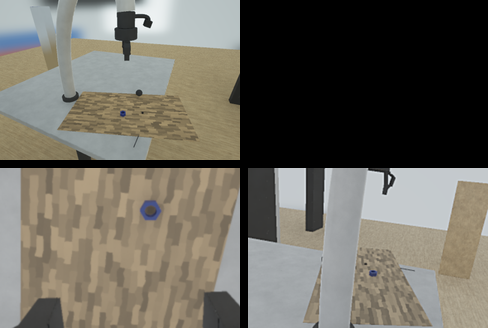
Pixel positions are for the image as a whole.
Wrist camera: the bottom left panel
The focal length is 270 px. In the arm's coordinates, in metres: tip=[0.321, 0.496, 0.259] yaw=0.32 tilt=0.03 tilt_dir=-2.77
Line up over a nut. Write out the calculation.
Nut: at (154, 214)
Going straight down, the gripper lands at: (133, 198)
Offset right in the picture ≈ 0.029 m
Offset up in the picture ≈ -0.023 m
Picture right, in the arm's axes = (cos(yaw), sin(yaw)) = (cos(0.32), sin(0.32)) = (0.949, 0.315)
Picture up, in the arm's axes = (-sin(yaw), cos(yaw)) = (-0.315, 0.949)
Move = offset right * picture right + offset up * picture up = 0.029 * (0.949, 0.315) + (-0.023) * (-0.315, 0.949) = (0.035, -0.013) m
New position = tip + move = (0.321, 0.496) + (0.035, -0.013) = (0.356, 0.483) m
Distance to move = sqrt(0.035^2 + (-0.013)^2) = 0.037 m
Lined up already (within 0.02 m)? 0.037 >= 0.02, so no
